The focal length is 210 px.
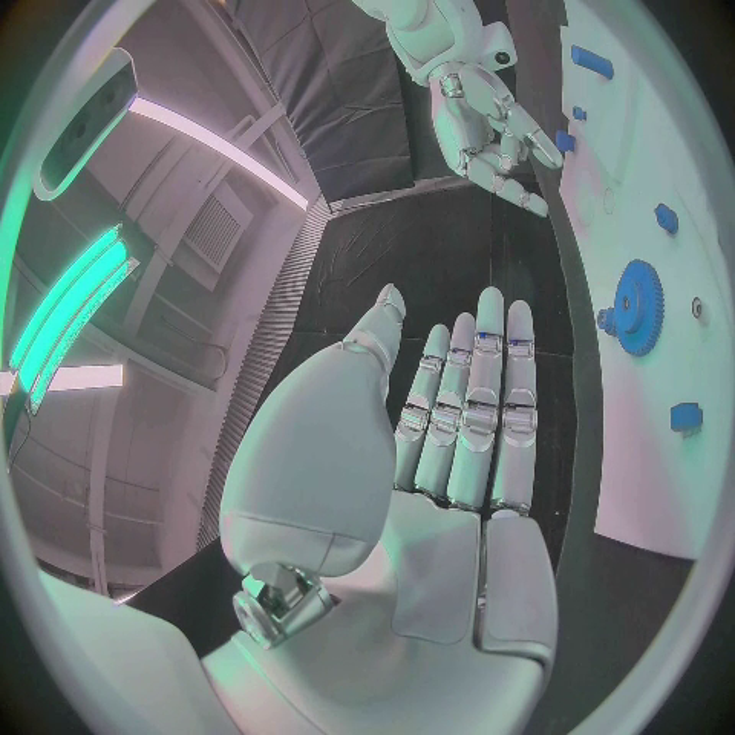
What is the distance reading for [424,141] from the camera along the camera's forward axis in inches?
36.63

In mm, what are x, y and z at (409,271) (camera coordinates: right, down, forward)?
(179, -367, 941)

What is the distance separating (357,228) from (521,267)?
0.97m

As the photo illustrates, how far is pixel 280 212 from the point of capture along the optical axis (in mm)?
1902

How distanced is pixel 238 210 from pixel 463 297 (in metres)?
2.18

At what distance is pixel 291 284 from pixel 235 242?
3.031 feet

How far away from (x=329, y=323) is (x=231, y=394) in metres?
0.99

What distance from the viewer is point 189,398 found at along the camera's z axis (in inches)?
51.68

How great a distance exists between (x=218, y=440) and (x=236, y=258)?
52.25 inches

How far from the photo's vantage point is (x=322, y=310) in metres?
1.14

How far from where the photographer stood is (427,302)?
2.791 feet

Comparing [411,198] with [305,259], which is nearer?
[411,198]

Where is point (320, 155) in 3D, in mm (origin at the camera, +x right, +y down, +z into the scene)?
(-321, -1076, 1035)

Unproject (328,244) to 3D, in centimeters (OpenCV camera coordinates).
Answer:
(-29.9, -68.6, 132.6)

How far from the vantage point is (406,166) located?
1.02 m

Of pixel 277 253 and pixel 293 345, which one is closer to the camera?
pixel 293 345

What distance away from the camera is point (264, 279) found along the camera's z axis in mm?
1727

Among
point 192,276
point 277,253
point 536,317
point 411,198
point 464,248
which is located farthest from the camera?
point 277,253

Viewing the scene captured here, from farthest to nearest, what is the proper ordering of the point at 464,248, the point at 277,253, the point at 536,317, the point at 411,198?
the point at 277,253
the point at 411,198
the point at 464,248
the point at 536,317

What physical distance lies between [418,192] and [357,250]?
494 mm

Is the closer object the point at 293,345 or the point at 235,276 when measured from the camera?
the point at 293,345

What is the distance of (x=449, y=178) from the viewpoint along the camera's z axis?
104.0cm

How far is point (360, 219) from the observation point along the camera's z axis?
125.0 cm
